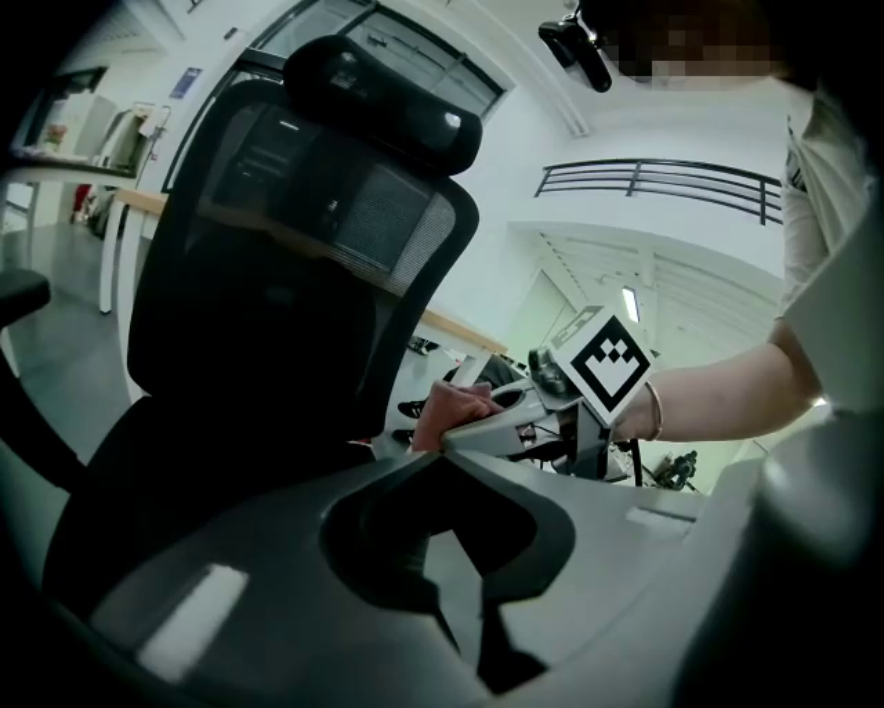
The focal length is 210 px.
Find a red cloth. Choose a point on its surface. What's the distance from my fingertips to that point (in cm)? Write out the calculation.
Where the fingertips would meet: pixel (455, 448), depth ≈ 11.0 cm
Red cloth: pixel (452, 407), depth ≈ 18.8 cm
Forward = object depth - fingertip depth = 18.8 - 11.0 = 7.8 cm
Right of the fingertips ≈ 0.2 cm
Down from the fingertips ≈ -0.3 cm
Distance = √(forward² + right² + down²) = √(7.8² + 0.2² + (-0.3)²) = 7.8 cm
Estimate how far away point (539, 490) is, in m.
0.062
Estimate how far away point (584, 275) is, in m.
3.423
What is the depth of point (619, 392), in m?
0.125
